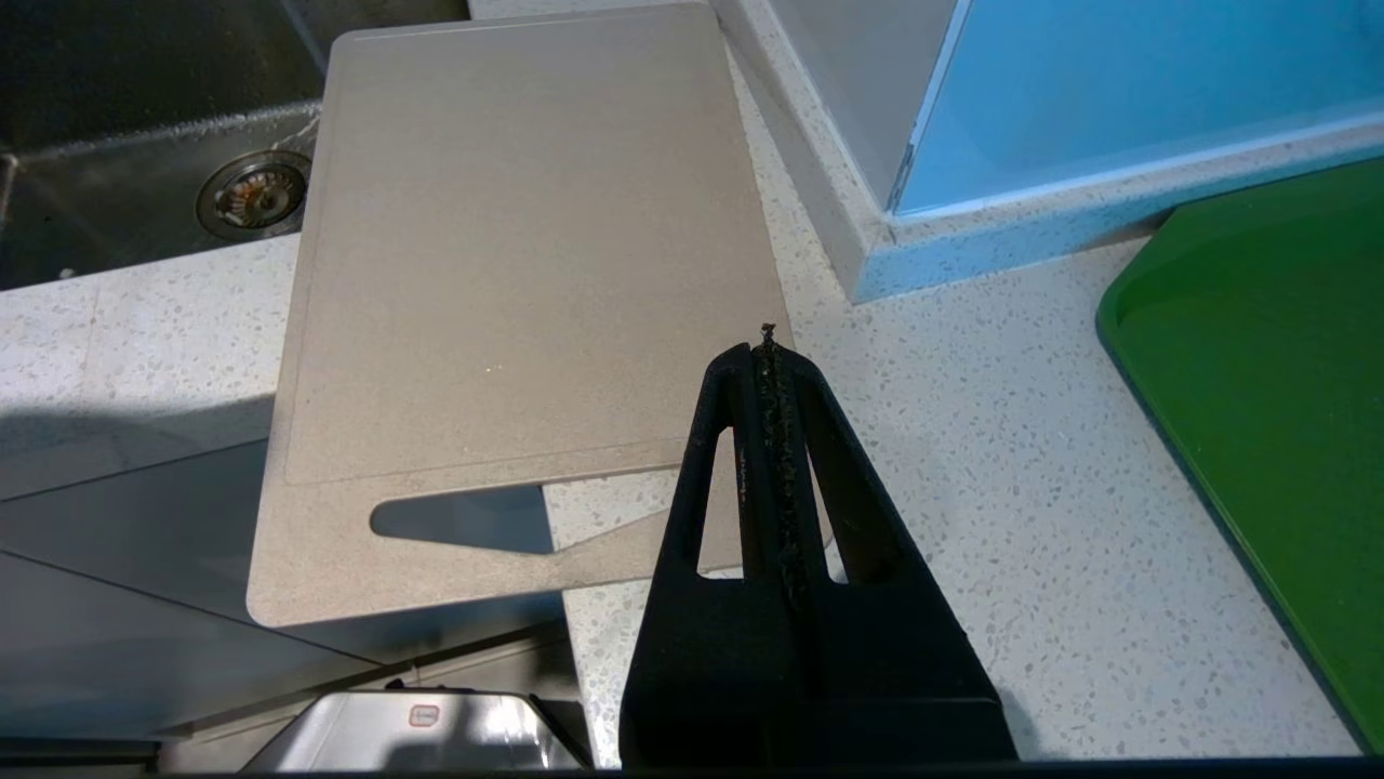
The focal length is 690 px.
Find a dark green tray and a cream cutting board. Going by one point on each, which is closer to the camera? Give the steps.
Dark green tray: at (1264, 399), depth ≈ 31.6 cm
Cream cutting board: at (519, 228), depth ≈ 36.9 cm
Comparison: 31.6 < 36.9
Closer: dark green tray
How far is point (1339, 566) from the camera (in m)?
0.278
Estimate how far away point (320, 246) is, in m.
0.367
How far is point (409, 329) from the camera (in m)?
0.343
